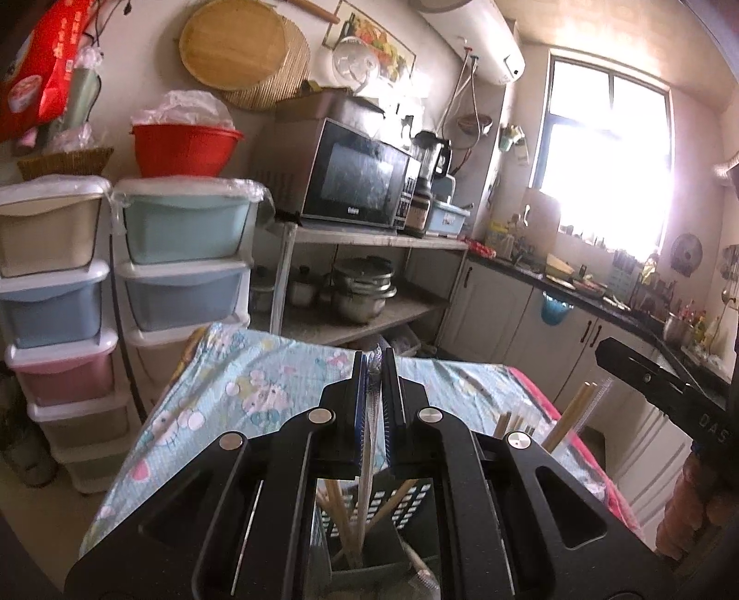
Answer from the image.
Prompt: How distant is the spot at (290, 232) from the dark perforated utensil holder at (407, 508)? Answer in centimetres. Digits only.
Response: 57.5

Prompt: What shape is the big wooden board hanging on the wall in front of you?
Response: The big wooden board on the wall is round.

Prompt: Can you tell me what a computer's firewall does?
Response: A firewall monitors network traffic and blocks connections that its rules don't allow.

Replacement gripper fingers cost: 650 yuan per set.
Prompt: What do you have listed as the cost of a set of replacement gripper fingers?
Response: A set of replacement gripper fingers costs 650 yuan.

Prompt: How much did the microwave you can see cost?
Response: Can't tell from the photo.

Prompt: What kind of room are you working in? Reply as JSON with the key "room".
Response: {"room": "kitchen"}

